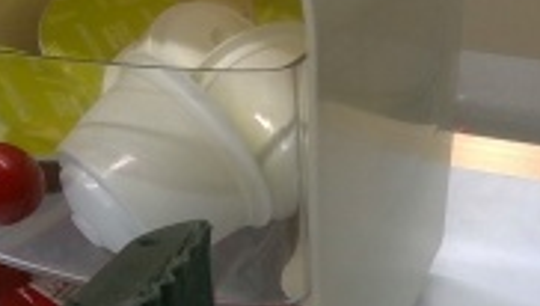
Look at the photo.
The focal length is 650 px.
front-most of the surface at [137, 126], the surface at [520, 111]: the surface at [137, 126]
farther one between the surface at [508, 170] and the surface at [372, 46]: the surface at [508, 170]
viewer distance to the surface at [75, 194]: 15.1 centimeters
the surface at [238, 298] z distance from camera: 15.4 centimeters
camera-to-surface at [271, 90] distance: 14.7 centimeters
d(the surface at [271, 90], the surface at [508, 170]): 32.7 centimeters
measured distance the surface at [238, 298] to the surface at [137, 126]: 4.5 centimeters
